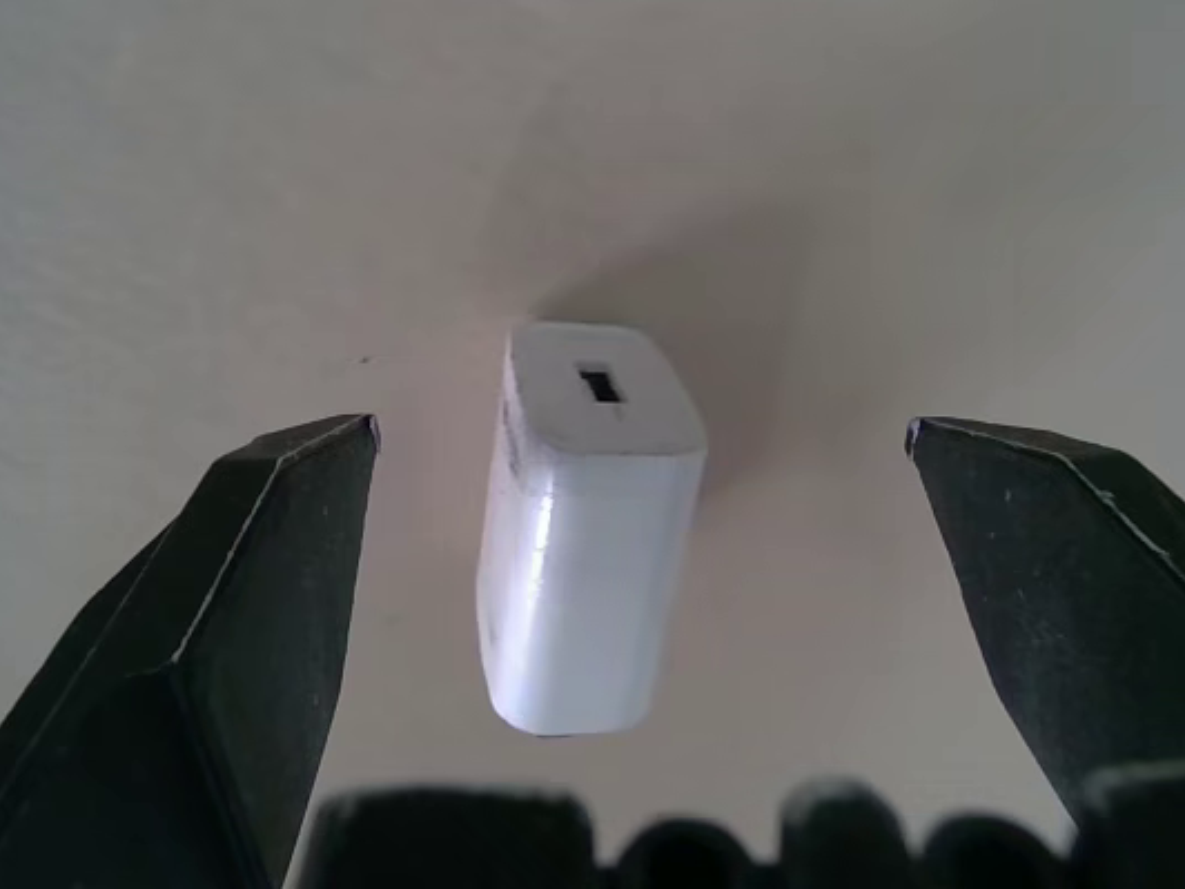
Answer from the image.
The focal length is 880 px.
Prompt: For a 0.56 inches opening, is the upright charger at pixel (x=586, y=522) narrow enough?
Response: No.

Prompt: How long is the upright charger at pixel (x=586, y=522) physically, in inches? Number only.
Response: 2.4

